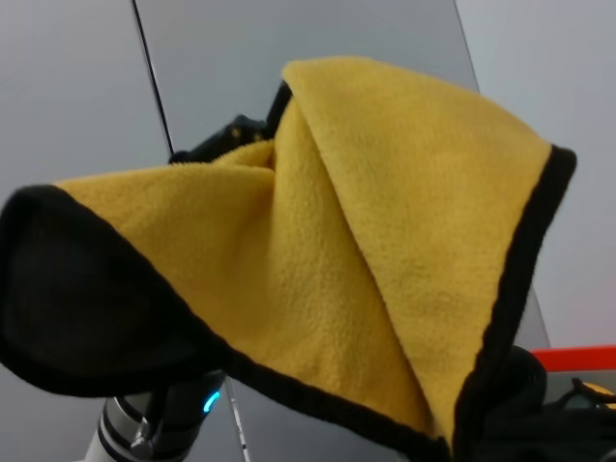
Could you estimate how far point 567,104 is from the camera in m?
0.66

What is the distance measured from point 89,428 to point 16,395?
0.274 feet

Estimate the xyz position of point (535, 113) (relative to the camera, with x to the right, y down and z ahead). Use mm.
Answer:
(272, -141, 705)

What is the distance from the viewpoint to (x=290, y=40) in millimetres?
735

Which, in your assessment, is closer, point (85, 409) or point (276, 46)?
point (85, 409)

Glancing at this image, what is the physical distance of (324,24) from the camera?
2.450 ft

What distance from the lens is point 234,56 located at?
718 millimetres

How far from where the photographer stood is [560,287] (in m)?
0.71

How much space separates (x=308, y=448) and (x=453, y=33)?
0.56m

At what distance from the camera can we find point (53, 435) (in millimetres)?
632

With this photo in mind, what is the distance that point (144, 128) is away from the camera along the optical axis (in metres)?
0.69

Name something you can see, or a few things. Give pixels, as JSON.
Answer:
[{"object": "towel", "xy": [385, 241]}]

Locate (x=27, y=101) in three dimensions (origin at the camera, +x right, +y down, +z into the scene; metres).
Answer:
(-0.316, -0.146, 0.672)

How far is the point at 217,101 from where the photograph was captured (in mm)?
708

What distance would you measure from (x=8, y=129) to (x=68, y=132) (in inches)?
2.48

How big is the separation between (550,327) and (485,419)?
333 mm
